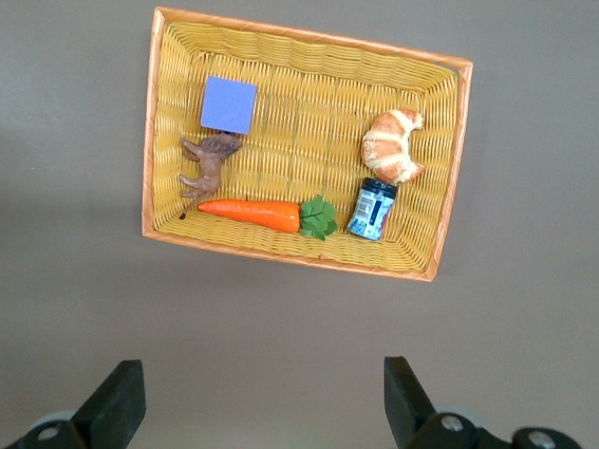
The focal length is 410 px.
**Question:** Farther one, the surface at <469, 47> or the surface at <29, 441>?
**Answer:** the surface at <469, 47>

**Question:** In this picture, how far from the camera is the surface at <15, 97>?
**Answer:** around 54.5 cm

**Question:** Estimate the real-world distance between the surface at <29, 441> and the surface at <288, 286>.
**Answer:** around 50.7 cm

